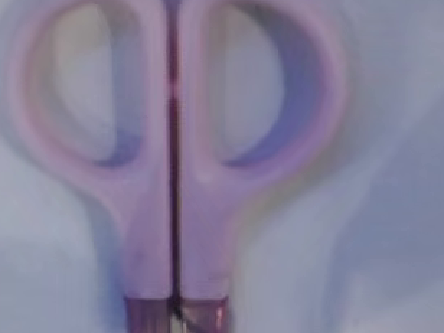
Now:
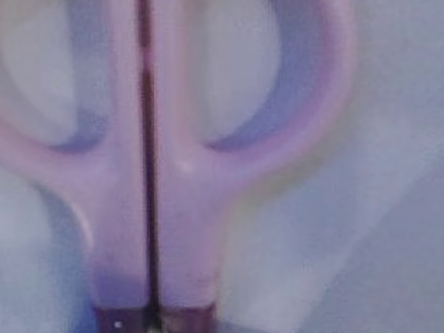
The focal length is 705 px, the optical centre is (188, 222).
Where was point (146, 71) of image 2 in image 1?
[173, 100]
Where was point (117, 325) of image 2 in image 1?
[144, 313]
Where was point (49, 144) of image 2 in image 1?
[93, 159]
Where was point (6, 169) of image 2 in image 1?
[57, 179]
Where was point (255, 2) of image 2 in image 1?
[264, 45]
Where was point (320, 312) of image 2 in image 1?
[319, 308]
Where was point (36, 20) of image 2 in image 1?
[86, 59]
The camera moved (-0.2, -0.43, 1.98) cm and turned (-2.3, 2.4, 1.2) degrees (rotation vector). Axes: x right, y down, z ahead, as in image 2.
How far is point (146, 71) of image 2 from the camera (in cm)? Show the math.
Same point in image 1: (173, 100)
Lens distortion: small
With the camera's turn undone = (173, 100) rotated by (2.3, -2.4, -1.2) degrees = (140, 71)
Parallax in x = 140 − 146 = -6 px, too small to triangulate
Depth by eye ≈ 9.3 cm
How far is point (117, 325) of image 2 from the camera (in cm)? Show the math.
Same point in image 1: (144, 313)
Lens distortion: small
With the camera's turn undone = (144, 313) rotated by (2.3, -2.4, -1.2) degrees = (116, 286)
Parallax in y = 286 − 325 = -39 px
Pixels from centre = 286 − 222 = 64 px
Depth = (focal length × move down − pixels from centre × move ahead) ÷ parallax = (705 × (-0.43) − 64 × 1.98) ÷ (-39) = (-303.15 − 126.72) ÷ (-39) = -429.87 ÷ (-39) = 11.0 cm
